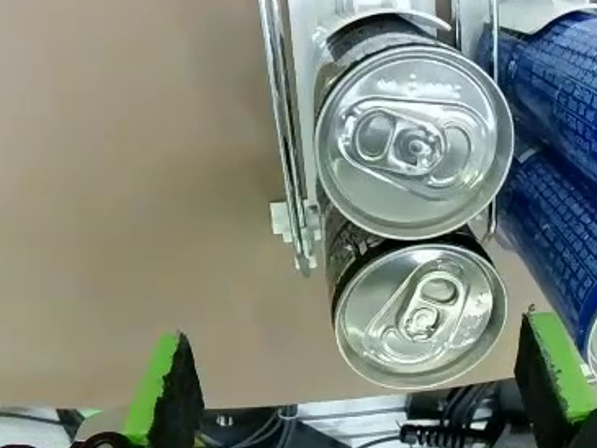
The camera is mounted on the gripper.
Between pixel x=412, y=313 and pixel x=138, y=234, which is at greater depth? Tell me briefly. Pixel x=138, y=234, it's more distant.
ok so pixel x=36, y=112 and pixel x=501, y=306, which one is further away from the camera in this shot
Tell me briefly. The more distant is pixel x=36, y=112.
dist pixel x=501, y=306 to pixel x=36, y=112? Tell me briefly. Roughly 229 millimetres in a straight line.
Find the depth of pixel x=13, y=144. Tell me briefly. Around 278 millimetres.
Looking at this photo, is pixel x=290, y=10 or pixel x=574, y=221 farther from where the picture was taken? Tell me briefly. Pixel x=290, y=10 is the more distant one.
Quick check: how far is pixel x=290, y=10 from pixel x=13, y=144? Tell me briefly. That's roughly 156 millimetres.
